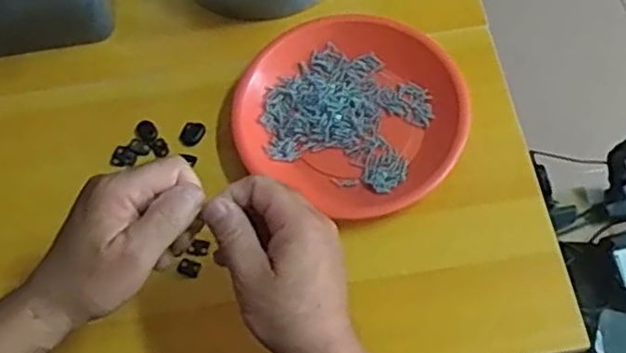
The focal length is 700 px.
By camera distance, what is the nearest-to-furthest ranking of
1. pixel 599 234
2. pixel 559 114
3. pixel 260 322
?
pixel 260 322
pixel 599 234
pixel 559 114

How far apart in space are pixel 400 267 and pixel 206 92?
0.24 m

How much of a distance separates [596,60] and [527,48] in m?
0.17

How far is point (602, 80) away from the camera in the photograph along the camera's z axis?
1.39 metres

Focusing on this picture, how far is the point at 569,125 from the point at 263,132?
1.03 meters

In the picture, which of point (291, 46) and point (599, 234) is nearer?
point (291, 46)

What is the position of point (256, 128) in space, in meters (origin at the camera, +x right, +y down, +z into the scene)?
(-0.047, -0.042, 0.594)

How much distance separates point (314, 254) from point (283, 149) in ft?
0.60

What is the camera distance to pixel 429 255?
55.5 cm

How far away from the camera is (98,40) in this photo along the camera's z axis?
0.67m

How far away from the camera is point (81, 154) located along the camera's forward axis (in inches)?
23.51

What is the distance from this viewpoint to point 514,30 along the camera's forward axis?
156.2 centimetres

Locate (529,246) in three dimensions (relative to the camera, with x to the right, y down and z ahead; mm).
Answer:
(173, 55, 550)

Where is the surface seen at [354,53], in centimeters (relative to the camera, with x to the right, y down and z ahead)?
(3.9, -11.5, 64.0)

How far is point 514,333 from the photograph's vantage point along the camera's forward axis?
0.52 meters

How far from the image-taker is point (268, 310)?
1.357 feet

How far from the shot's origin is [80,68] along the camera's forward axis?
0.66 meters

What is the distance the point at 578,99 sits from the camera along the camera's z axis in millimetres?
1439

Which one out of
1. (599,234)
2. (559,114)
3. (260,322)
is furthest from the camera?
(559,114)

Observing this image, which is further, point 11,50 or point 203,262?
point 11,50

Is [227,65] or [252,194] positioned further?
[227,65]

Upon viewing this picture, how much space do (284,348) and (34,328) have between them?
14.4 cm

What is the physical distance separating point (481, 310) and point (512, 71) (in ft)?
3.70
